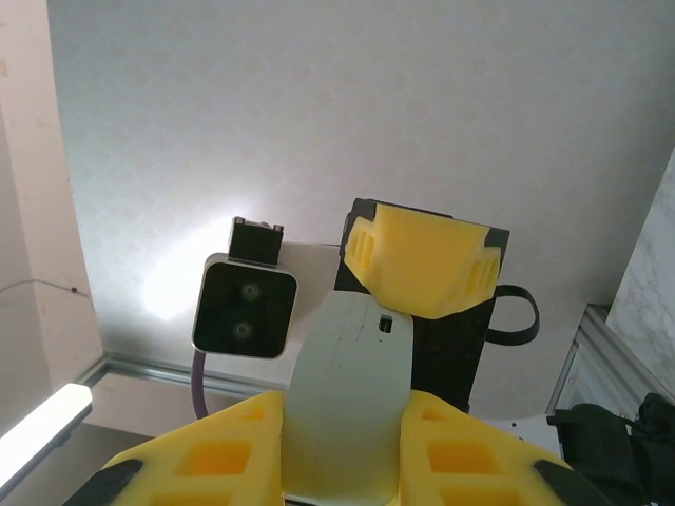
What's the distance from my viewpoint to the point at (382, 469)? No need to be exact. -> 8 centimetres
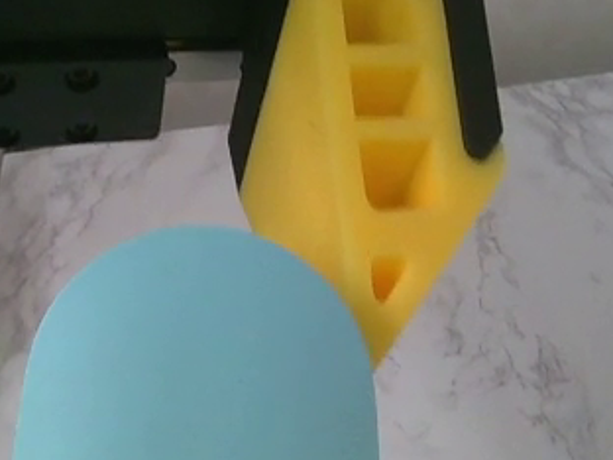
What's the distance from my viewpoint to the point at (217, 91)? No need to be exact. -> 74 centimetres
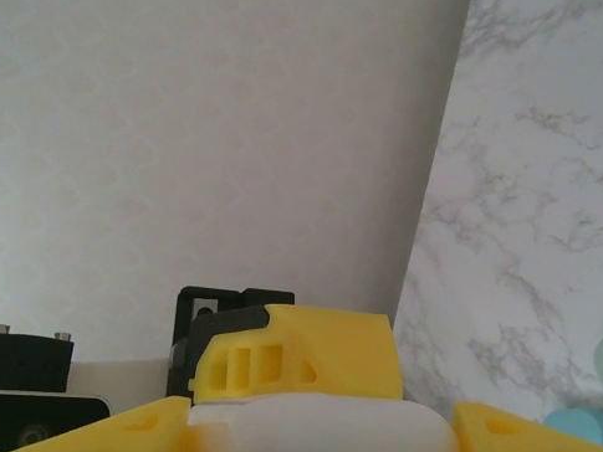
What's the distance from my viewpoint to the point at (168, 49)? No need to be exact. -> 59 centimetres
